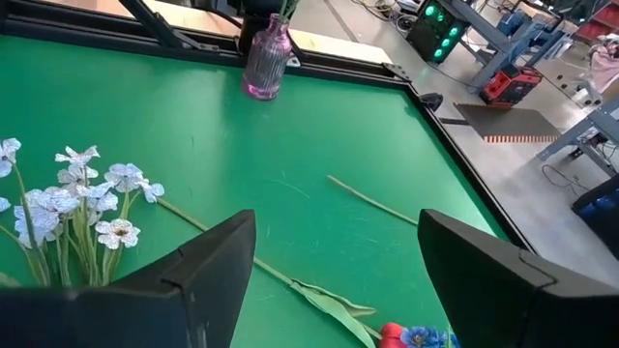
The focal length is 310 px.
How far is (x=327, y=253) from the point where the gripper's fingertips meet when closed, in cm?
28.4

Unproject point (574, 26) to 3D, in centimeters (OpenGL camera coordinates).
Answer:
(254.2, 139.7, -297.1)

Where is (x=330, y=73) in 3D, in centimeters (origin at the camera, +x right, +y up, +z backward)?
(4.6, 20.4, -64.5)

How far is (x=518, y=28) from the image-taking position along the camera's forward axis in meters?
2.917

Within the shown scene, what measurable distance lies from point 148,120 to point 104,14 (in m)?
0.235

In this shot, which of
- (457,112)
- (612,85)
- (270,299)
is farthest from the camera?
(612,85)

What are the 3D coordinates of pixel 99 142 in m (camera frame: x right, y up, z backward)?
(-0.248, 0.036, -0.370)

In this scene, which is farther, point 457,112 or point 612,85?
point 612,85

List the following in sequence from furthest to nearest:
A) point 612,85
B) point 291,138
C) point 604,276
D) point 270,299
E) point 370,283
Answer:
point 612,85, point 604,276, point 291,138, point 370,283, point 270,299

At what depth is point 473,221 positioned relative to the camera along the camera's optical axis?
520 mm

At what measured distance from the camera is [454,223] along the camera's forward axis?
0.298 ft

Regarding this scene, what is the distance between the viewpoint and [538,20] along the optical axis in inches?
108.57

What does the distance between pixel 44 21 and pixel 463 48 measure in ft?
13.851

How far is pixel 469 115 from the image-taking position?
2.863 meters

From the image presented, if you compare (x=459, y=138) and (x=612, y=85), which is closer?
(x=459, y=138)

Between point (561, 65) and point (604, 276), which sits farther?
point (561, 65)

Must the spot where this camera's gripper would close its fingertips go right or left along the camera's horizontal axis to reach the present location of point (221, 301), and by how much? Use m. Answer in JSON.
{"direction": "left", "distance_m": 0.031}

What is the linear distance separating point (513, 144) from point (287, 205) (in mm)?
3030

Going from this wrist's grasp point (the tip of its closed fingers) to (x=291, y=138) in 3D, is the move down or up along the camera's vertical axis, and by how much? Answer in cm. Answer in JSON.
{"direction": "up", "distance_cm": 7.2}

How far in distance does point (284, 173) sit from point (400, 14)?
162.34 inches

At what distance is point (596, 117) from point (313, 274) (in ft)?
10.688

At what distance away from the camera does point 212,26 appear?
0.624 metres

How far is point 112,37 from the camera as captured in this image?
0.473 meters

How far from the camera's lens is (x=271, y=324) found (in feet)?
1.005

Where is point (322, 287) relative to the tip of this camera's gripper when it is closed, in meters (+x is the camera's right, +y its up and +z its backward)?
(0.006, -0.110, -0.240)

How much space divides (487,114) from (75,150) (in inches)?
133.10

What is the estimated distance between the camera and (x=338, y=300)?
0.343 meters
